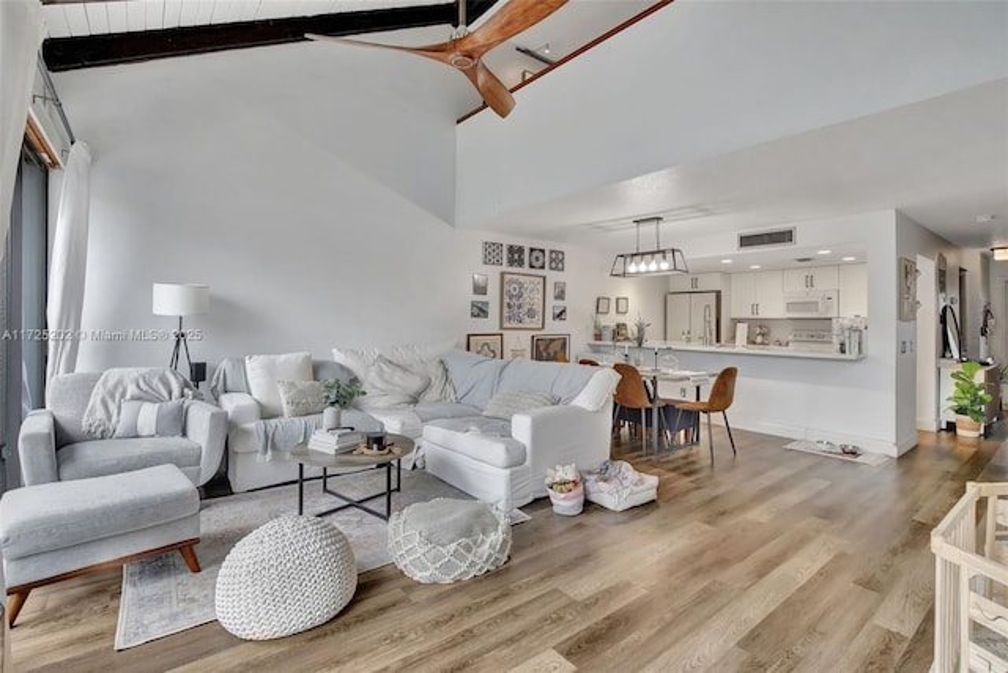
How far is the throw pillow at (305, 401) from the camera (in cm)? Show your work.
Opposite edges: (279, 398), (325, 398)
Real size ~ 36.1 cm
Apparent size = 325 - 279 = 46 px
Focal length ~ 500 px
Distance = focal length * real size / apparent size = 500 * 36.1 / 46 = 392.4 cm
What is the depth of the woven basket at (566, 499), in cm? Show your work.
Opposite edges: (549, 498), (584, 498)
Real size ~ 23.0 cm
Apparent size = 584 - 549 = 35 px
Distance = focal length * real size / apparent size = 500 * 23.0 / 35 = 328.6 cm
